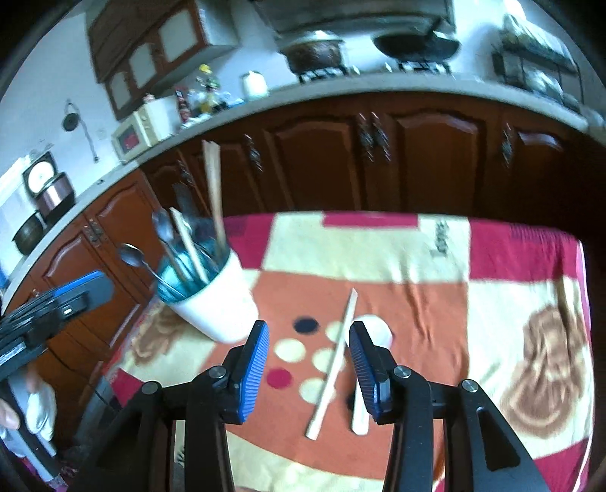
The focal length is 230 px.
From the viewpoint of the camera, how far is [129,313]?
1.03 meters

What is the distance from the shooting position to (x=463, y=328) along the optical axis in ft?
0.79

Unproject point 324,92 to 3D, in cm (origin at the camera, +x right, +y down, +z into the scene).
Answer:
(5.6, -49.4, 51.9)

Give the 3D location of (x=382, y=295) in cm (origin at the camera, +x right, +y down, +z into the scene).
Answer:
(10.9, 3.8, 31.5)

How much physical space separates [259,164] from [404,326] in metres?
0.75

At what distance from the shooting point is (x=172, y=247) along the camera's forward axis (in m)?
0.30

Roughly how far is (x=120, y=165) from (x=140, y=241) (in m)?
0.76

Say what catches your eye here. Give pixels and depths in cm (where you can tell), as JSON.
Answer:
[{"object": "white holder", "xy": [218, 307], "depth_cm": 26.4}, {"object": "white spoon", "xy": [376, 339]}]

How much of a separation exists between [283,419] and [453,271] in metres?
0.30

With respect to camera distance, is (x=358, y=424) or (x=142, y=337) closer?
(x=358, y=424)

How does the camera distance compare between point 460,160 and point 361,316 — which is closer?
point 361,316

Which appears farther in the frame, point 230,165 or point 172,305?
point 230,165

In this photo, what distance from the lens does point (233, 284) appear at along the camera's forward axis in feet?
0.91

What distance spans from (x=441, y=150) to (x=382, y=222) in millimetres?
428

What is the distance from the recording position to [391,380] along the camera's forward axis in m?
0.08

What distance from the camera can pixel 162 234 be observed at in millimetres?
280

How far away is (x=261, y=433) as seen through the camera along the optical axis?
21.5 centimetres

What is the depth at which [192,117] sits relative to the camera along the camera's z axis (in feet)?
3.19
